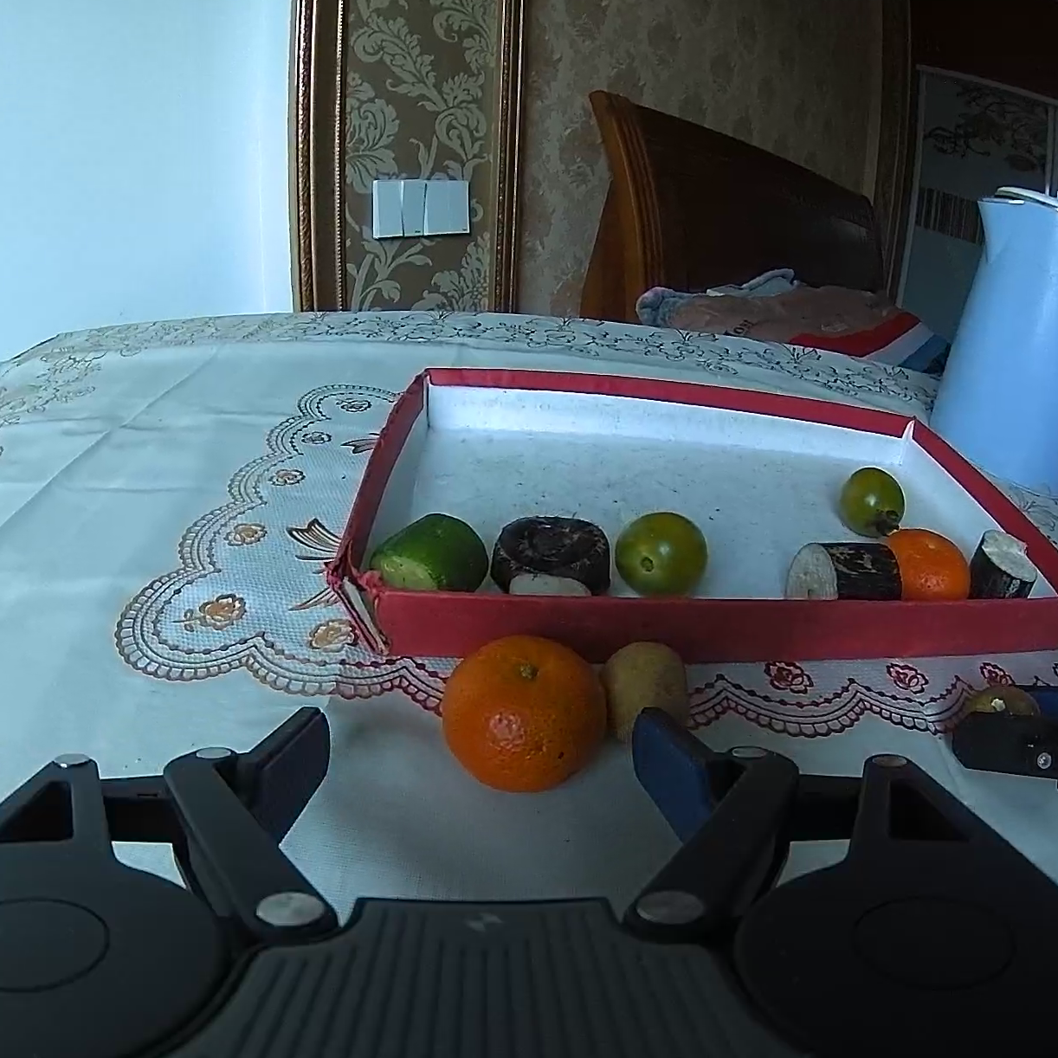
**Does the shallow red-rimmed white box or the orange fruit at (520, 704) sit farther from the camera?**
The shallow red-rimmed white box.

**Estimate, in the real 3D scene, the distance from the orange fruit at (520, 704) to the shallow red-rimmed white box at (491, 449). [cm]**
About 20.4 cm.

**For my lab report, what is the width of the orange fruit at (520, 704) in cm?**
About 4.2 cm.

